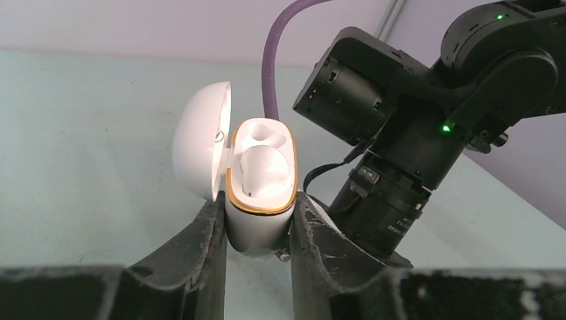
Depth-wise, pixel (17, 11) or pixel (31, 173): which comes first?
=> pixel (31, 173)
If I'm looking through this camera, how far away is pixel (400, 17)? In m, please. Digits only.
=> 0.926
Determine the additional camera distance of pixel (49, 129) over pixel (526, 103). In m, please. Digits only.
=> 0.206
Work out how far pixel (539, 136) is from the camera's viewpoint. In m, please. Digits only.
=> 0.726
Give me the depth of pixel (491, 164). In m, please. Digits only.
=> 0.795
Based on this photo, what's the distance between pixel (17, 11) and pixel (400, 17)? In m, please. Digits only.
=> 0.794
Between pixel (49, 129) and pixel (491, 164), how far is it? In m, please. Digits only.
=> 0.797
